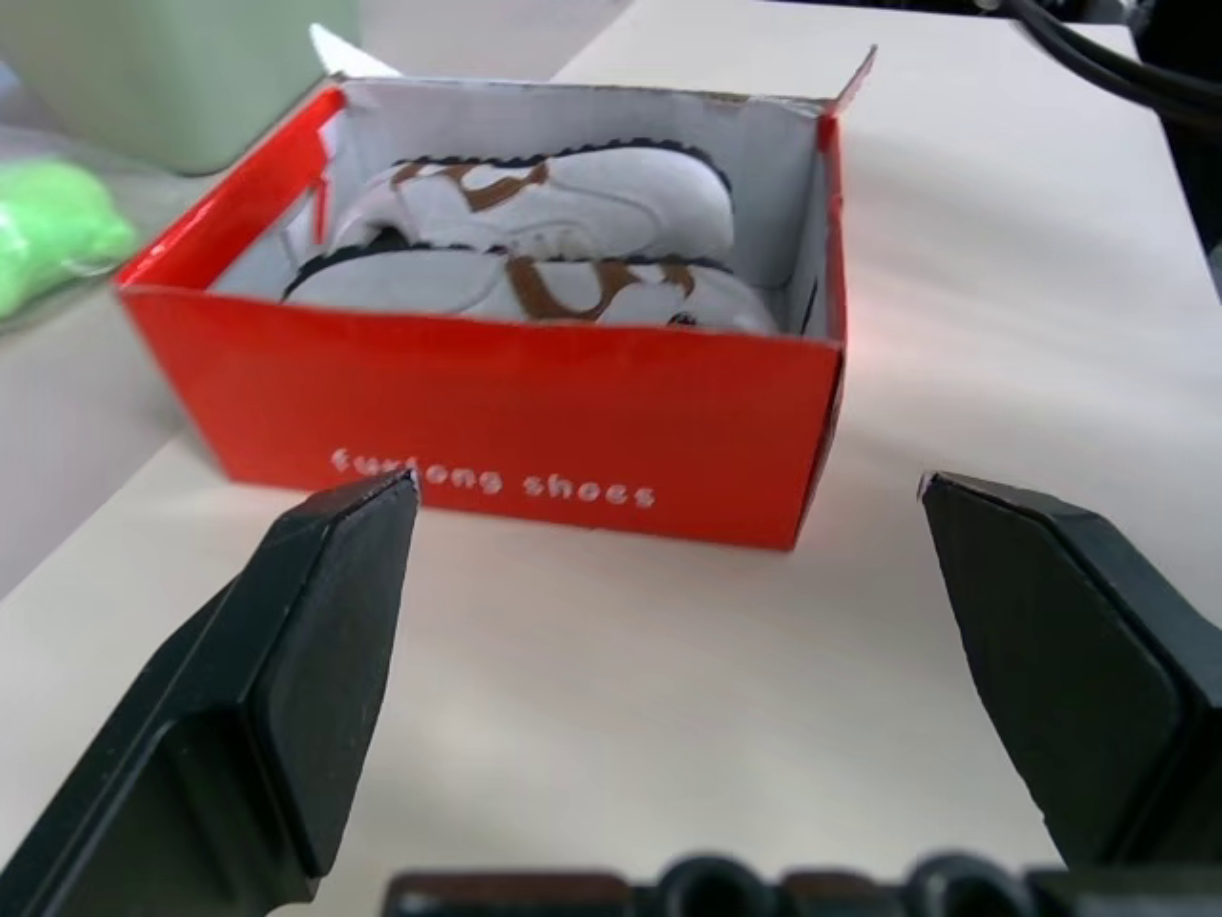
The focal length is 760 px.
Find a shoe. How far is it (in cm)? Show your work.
Pixel: (655, 201)
Edges: (354, 202), (730, 202)
Size in pixels = 730 - 354 = 376 px
True size ≈ 14.3 cm
Distance from the camera = focal length · true size / size in pixels = 760 · 14.3 / 376 = 28.9 cm
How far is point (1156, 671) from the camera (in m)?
0.061
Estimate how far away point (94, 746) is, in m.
0.057
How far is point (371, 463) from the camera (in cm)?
23.7
